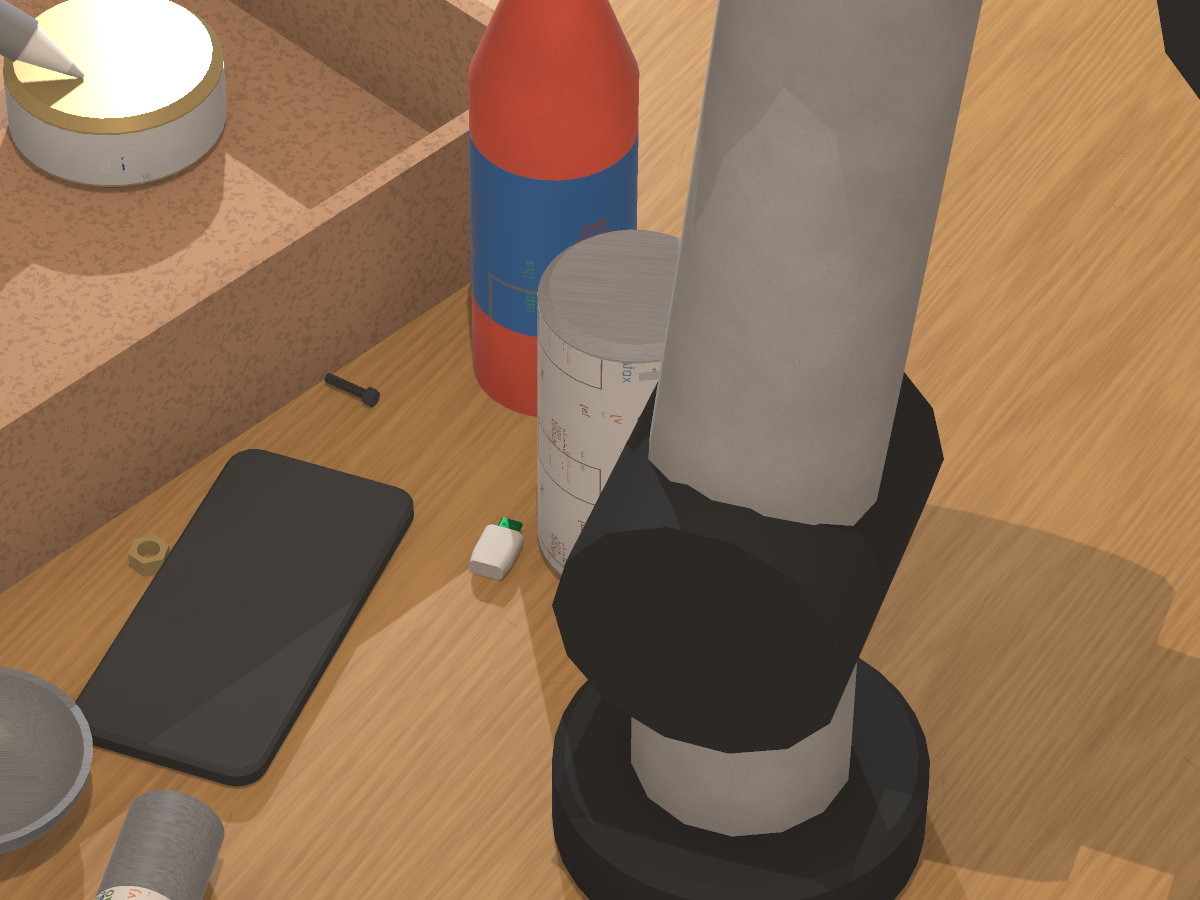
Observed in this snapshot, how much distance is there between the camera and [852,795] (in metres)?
1.507

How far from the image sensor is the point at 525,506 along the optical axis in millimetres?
1651

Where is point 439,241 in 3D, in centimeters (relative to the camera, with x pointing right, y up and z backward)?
(-6.0, 7.8, -170.8)

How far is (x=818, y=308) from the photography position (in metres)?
1.326

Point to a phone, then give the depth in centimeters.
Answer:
[244, 616], 159.9 centimeters

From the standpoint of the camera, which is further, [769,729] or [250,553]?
[250,553]

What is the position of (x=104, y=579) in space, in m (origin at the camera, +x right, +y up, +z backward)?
(-0.175, -0.046, -1.623)

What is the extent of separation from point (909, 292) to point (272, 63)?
1.769 ft

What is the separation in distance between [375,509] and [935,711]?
215 mm

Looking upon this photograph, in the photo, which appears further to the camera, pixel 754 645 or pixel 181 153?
pixel 181 153

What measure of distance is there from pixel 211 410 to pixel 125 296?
0.298ft

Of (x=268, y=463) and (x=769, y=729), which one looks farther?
(x=268, y=463)

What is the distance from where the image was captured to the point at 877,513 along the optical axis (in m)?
1.420

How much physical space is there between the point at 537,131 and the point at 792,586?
10.61 inches

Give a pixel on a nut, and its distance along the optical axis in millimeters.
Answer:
[148, 548], 1630 millimeters

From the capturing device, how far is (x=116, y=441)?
1.623 m

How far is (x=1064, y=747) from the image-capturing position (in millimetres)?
1570

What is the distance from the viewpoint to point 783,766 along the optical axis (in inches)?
57.97

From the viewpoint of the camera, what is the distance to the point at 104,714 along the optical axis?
1566 mm
